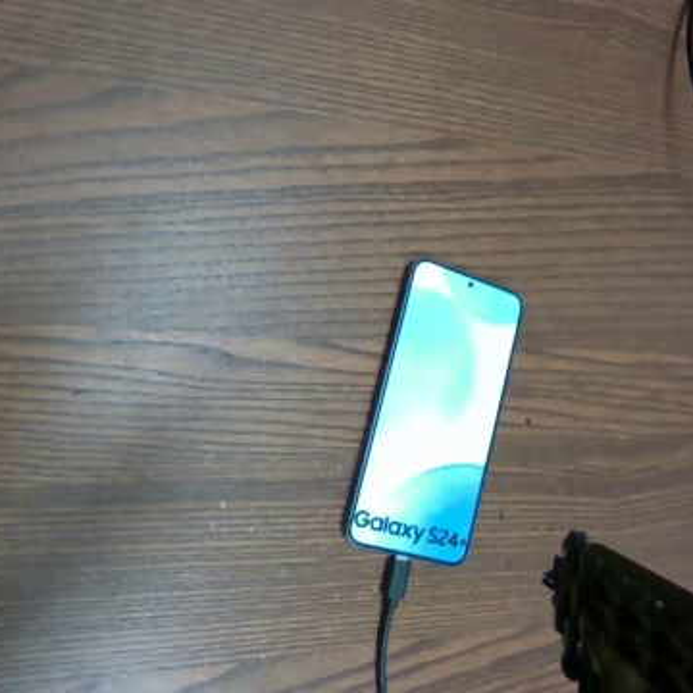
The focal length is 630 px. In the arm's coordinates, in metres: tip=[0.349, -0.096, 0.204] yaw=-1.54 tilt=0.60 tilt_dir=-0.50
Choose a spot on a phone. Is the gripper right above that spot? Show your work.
Phone: at (412, 507)
Where the gripper would land: (119, 440)
Error right in the image ~ 0.152 m
Error up in the image ~ -0.038 m
Image right, in the arm's axes = (cos(yaw), sin(yaw)) = (cos(-1.54), sin(-1.54)) = (0.031, -1.000)
Image up, in the arm's axes = (-sin(yaw), cos(yaw)) = (1.000, 0.031)
Move = error right * image right + error up * image up = 0.152 * (0.031, -1.000) + (-0.038) * (1.000, 0.031) = (-0.033, -0.153) m
Goal = tip + move = (0.349, -0.096) + (-0.033, -0.153) = (0.316, -0.249) m
Distance to move = sqrt((-0.033)**2 + (-0.153)**2) = 0.157 m
Lined up (within 0.02 m)? 0.157 >= 0.02, so no
